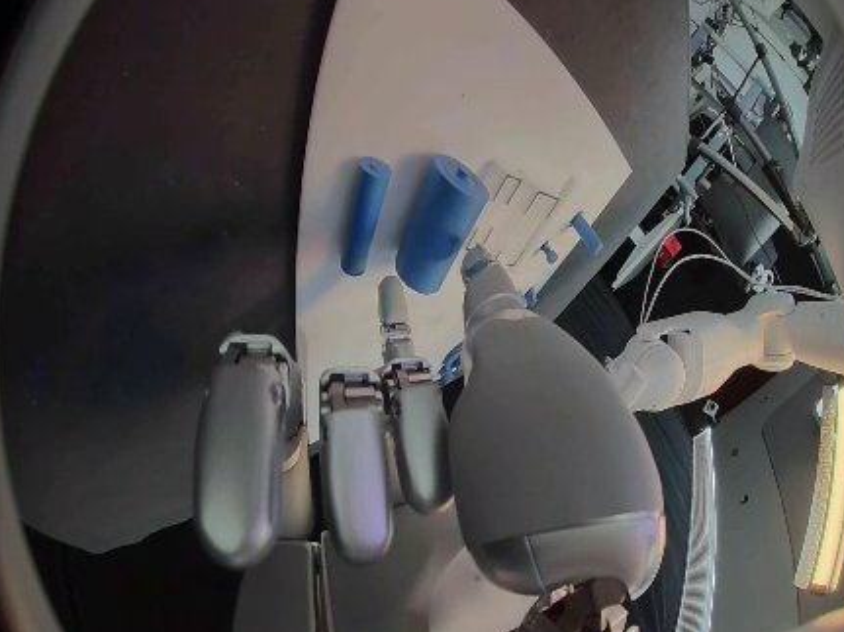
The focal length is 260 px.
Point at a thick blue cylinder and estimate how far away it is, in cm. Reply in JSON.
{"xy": [437, 225], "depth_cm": 12.7}
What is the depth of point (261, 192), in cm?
8.4
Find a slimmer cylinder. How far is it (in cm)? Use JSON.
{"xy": [367, 214], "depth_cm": 10.7}
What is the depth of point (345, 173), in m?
0.10
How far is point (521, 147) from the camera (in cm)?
15.3
